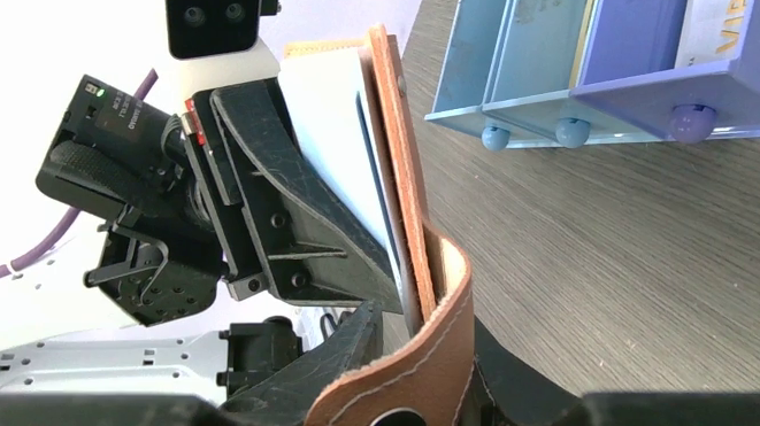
Question: Along the gripper's pointing axis, does a displacement of 9 cm bring the fingertips beyond the plane level with the pale VIP card at column 718, row 6? Yes or no?
Answer: No.

Question: Considering only the image, should the pale VIP card at column 718, row 6 be slid left or right to align with the gripper?
Answer: Left.

Question: What should the robot do to move the strap at column 416, row 381 to where the pale VIP card at column 718, row 6 is? Give the distances along the camera's left/right, up/down and forward/back. (in cm)
Answer: Right 14.3 cm, then up 14.1 cm, then forward 15.8 cm.

